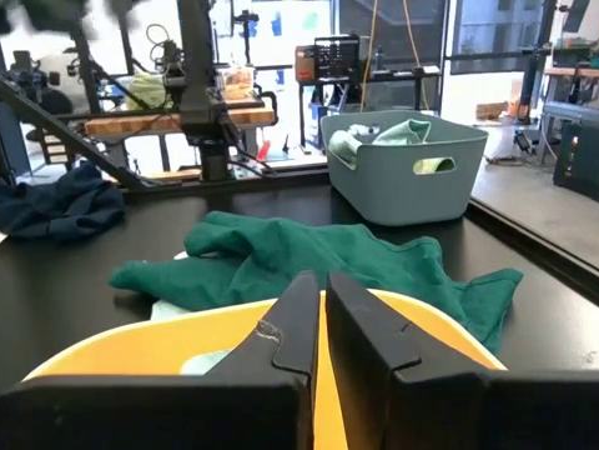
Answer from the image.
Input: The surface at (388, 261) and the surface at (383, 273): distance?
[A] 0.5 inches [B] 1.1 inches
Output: [B] 1.1 inches
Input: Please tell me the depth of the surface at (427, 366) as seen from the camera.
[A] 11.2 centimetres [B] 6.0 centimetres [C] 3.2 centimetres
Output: [B] 6.0 centimetres
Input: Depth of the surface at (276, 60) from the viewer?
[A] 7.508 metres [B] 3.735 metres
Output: [B] 3.735 metres
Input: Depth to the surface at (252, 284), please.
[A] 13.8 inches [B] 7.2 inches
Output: [A] 13.8 inches
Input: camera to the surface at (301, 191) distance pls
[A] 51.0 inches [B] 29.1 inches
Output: [B] 29.1 inches
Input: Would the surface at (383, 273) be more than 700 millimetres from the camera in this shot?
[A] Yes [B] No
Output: [B] No
